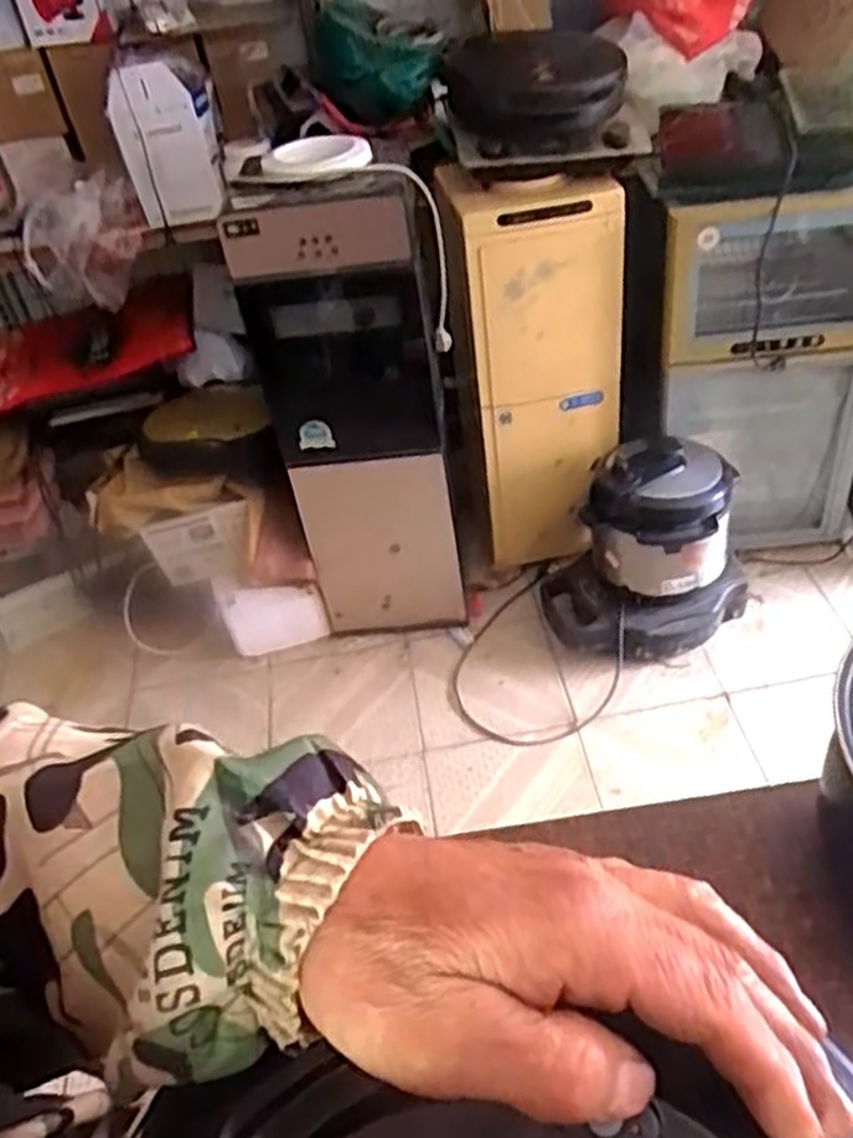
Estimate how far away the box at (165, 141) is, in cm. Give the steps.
Opposite edges: (152, 57), (177, 226)
Actual span ~ 30.2 cm
Apparent span = sqrt((177 - 152)**2 + (226 - 57)**2) = 171 px
Focal length ~ 890 px
Distance = focal length * actual span / apparent span = 890 * 30.2 / 171 = 157.2 cm
